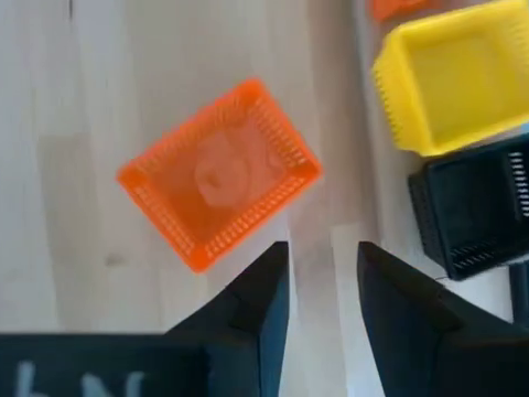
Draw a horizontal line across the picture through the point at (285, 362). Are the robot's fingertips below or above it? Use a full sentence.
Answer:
The robot's fingertips appear above the point at (285, 362) in the picture.
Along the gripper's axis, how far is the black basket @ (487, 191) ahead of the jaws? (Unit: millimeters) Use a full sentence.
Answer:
Counting only the direction the gripper points, the black basket @ (487, 191) is ahead of the jaw tips by 285 mm.
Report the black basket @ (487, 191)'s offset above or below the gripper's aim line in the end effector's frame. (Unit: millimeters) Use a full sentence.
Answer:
The up/down move of the end effector in its own frame that lines it up with the black basket @ (487, 191) is 78 mm down.
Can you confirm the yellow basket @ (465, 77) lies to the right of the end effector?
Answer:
Yes
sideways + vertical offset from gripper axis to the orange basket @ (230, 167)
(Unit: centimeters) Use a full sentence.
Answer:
The alignment correction needed for the orange basket @ (230, 167) in the gripper frame is 6.9 cm left and 4.6 cm down.
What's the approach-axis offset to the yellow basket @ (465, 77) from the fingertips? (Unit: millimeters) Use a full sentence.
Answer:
To be level with the yellow basket @ (465, 77), the gripper must still advance 306 mm.
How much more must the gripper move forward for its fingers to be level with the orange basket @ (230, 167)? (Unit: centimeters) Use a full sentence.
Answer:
To be level with the orange basket @ (230, 167), the gripper must still advance 26.9 cm.
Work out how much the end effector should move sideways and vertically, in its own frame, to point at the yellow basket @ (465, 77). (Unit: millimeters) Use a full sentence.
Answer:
In gripper coordinates, pointing the fingers straight at the yellow basket @ (465, 77) calls for a shift of 183 mm right and 44 mm up.
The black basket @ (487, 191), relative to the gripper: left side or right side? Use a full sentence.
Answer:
To bring the tool in line with the black basket @ (487, 191), nudge it right.
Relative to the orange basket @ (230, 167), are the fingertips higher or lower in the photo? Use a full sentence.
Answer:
The fingertips are lower in the photo.
